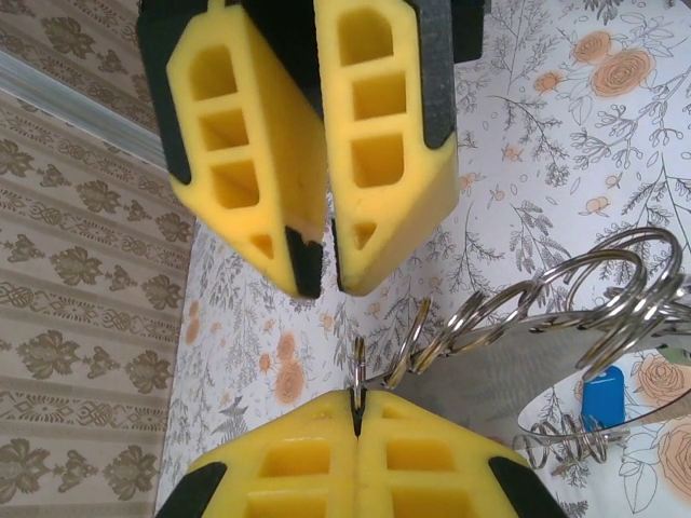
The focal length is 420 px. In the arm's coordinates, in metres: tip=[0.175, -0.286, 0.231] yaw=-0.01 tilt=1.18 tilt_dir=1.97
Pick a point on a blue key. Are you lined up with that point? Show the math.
Blue key: at (603, 398)
Where the gripper would land if lowered straight down: (637, 470)
Gap right in the picture ~ -0.004 m
Gap up in the picture ~ 0.038 m
Picture right, in the arm's axes = (cos(yaw), sin(yaw)) = (cos(-0.01), sin(-0.01)) = (1.000, -0.010)
Picture up, in the arm's axes = (-sin(yaw), cos(yaw)) = (0.010, 1.000)
Move = gap right * picture right + gap up * picture up = -0.004 * (1.000, -0.010) + 0.038 * (0.010, 1.000) = (-0.004, 0.038) m
Target = tip + move = (0.175, -0.286) + (-0.004, 0.038) = (0.171, -0.248) m
Length of the move = sqrt((-0.004)**2 + 0.038**2) = 0.038 m
Lined up (within 0.02 m)? 0.038 >= 0.02, so no
